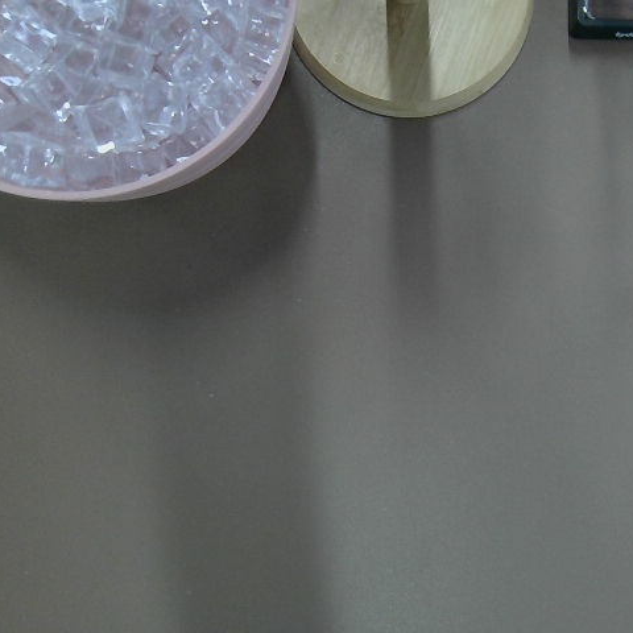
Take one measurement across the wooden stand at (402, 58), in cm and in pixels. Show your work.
Actual span ≈ 12.8 cm
Endpoints: (302, 58), (514, 58)
Span in the image = 514 - 302 = 212 px
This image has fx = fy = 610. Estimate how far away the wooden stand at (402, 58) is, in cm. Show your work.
Distance = focal length · actual span / span in the image = 610 · 12.8 / 212 = 36.8 cm
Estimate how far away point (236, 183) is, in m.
0.366
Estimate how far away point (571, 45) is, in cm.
37.6
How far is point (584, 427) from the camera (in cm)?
36.9
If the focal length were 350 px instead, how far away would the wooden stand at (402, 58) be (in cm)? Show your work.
Distance = focal length · actual span / span in the image = 350 · 12.8 / 212 = 21.1 cm
